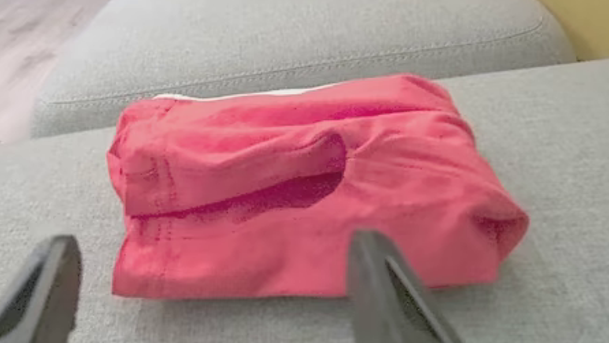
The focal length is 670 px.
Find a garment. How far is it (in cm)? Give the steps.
Location: (254, 175)
Endpoints: (125, 208), (494, 174)
Apparent span = √((494 - 125)² + (208 - 174)²) = 371 px
Physical span ≈ 12.9 cm
Distance from the camera = focal length × physical span / apparent span = 670 × 12.9 / 371 = 23.3 cm
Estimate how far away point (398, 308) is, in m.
0.09
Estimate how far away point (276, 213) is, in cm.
24.0
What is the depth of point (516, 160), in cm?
31.9
